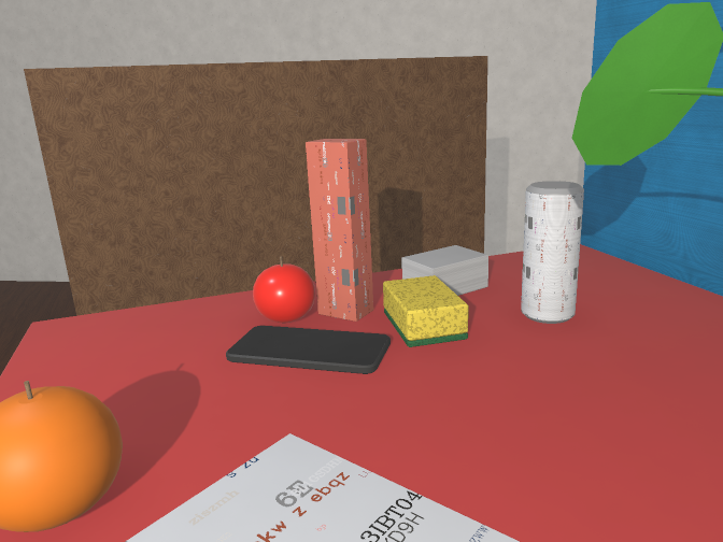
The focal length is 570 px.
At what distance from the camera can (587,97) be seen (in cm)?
31.0

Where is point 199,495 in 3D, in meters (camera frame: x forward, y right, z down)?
(0.350, -0.098, 0.136)

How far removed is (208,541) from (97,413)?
95 millimetres

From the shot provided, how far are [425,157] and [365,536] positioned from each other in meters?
0.811

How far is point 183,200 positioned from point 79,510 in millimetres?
671

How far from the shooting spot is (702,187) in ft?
2.073

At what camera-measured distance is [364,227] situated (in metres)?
0.582

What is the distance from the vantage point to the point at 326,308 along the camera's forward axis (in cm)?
60.8

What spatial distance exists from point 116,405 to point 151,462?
9.3 cm

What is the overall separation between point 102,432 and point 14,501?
0.050 meters

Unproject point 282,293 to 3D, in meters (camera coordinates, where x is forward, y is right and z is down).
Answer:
(0.567, -0.078, 0.022)

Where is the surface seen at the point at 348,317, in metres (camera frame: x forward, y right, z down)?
(0.596, -0.014, 0.049)

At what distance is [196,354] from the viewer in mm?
538

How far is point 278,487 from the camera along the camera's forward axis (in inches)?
13.87

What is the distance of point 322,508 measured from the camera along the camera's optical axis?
0.333 metres

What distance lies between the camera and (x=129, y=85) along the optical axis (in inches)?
33.84

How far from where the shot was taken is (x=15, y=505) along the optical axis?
0.296m

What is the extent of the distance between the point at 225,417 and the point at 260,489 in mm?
93
